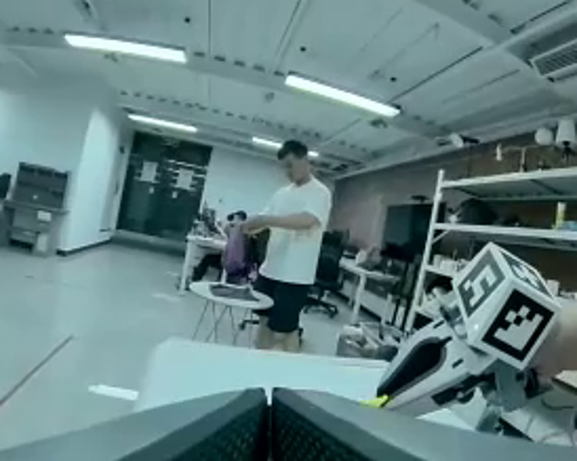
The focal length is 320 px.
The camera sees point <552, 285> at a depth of 183.4cm.
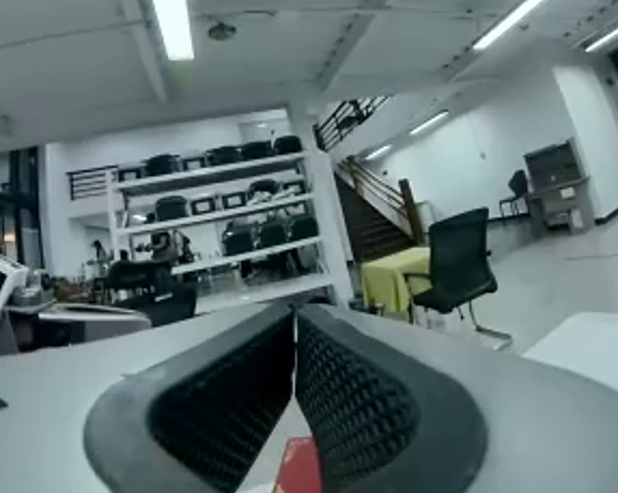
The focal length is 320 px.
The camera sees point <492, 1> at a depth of 259.3cm.
